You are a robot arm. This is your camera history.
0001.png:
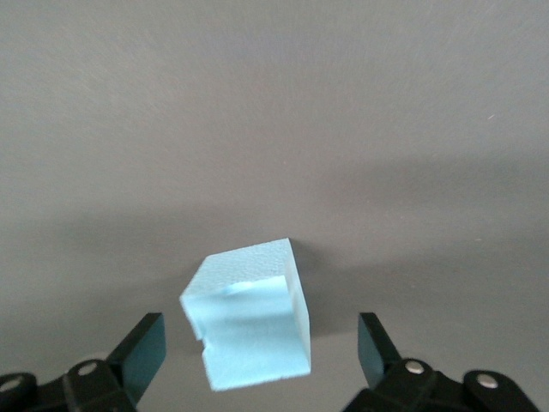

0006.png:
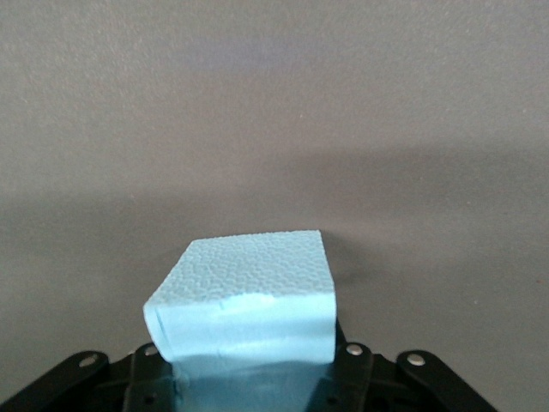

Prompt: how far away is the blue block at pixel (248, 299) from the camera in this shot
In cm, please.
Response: 10.0

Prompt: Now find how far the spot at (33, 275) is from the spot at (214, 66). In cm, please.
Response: 13.2

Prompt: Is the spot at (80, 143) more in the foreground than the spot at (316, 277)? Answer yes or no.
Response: no

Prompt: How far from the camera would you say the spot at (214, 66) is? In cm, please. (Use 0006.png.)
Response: 13.6

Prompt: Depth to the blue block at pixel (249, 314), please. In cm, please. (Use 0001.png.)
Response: 17.4

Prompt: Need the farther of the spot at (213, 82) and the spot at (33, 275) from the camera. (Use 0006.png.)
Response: spot at (33, 275)

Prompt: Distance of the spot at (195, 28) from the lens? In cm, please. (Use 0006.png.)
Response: 13.2

